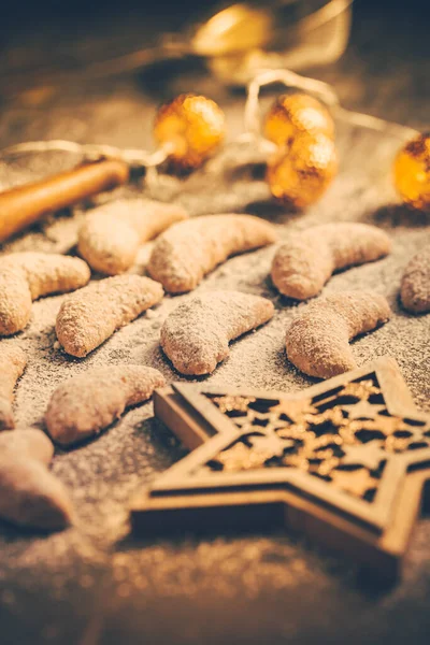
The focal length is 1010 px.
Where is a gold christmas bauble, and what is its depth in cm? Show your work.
Position in the image: (302, 170)
Opposite edges: (277, 199), (329, 138)
Size in the image = sqrt((329 - 277)^2 + (199 - 138)^2) = 80 px
Physical size ≈ 3.5 cm
Distance = focal length * physical size / size in the image = 1010 * 3.5 / 80 = 44.2 cm
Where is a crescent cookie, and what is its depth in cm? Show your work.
Position in the image: (203, 247)
Opposite edges: (148, 271), (266, 221)
Size in the image = sqrt((266 - 148)^2 + (271 - 221)^2) = 128 px
Physical size ≈ 5.2 cm
Distance = focal length * physical size / size in the image = 1010 * 5.2 / 128 = 41.0 cm
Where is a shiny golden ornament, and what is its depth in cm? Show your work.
Position in the image: (190, 129)
Opposite edges: (185, 169), (195, 95)
Size in the image = sqrt((195 - 185)^2 + (169 - 95)^2) = 75 px
Physical size ≈ 3.6 cm
Distance = focal length * physical size / size in the image = 1010 * 3.6 / 75 = 48.5 cm
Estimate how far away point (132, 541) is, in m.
0.310
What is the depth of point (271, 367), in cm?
37.2
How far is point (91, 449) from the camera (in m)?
0.338
